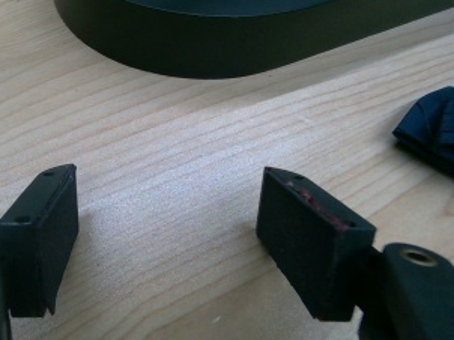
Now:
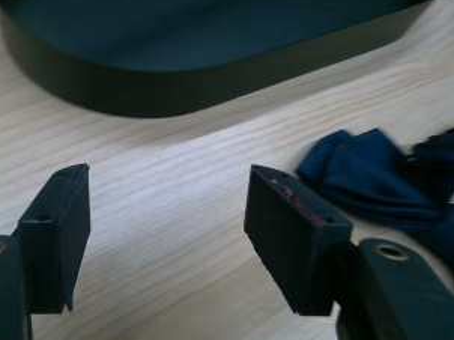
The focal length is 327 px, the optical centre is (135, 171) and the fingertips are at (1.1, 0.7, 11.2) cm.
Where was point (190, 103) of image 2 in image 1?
[258, 61]
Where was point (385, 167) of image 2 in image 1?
out of view
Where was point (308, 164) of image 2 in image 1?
[410, 124]
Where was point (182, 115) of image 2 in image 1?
[251, 75]
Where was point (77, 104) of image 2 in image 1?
[133, 66]
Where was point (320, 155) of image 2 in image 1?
[428, 113]
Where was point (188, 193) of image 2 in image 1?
[264, 157]
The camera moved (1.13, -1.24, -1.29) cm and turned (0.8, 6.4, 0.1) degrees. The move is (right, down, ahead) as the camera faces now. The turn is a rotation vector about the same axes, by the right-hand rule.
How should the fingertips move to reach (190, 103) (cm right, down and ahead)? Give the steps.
Same point in image 1: (258, 61)
Lens distortion: small
Without the rotation = (258, 61) rotated by (-0.8, -6.4, -0.1) degrees = (217, 70)
Disparity in y = 70 - 103 = -33 px
Pixels from centre = 70 - 171 = -101 px
Depth = (focal length * move down - pixels from centre * move ahead) / disparity = (327 * (-1.24) - (-101) * (-1.29)) / (-33) = (-405.48 - 130.29) / (-33) = -535.77 / (-33) = 16.2 cm
Right of the camera = (x - centre x) * depth / focal length = (190 - 135) * 16.2 / 327 = 2.7 cm
Down from the camera = (y - centre y) * depth / focal length = (103 - 171) * 16.2 / 327 = -3.4 cm
From the fingertips = (right, down, depth) - fingertips = (2.7, -3.4, 16.2) - (1.1, 0.7, 11.2) = (1.6, -4.1, 5.0) cm
Would closing now pinch that exact spot? no
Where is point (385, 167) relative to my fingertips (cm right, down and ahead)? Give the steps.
Same point in image 1: out of view, so can't triangulate
Depth by eye ~ 13.8 cm
Right of the camera ~ 10.7 cm
Down from the camera ~ -0.1 cm
From the fingertips = (right, down, depth) - fingertips = (10.7, -0.1, 13.8) - (1.1, 0.7, 11.2) = (9.6, -0.8, 2.6) cm
Would closing now pinch that exact spot? no
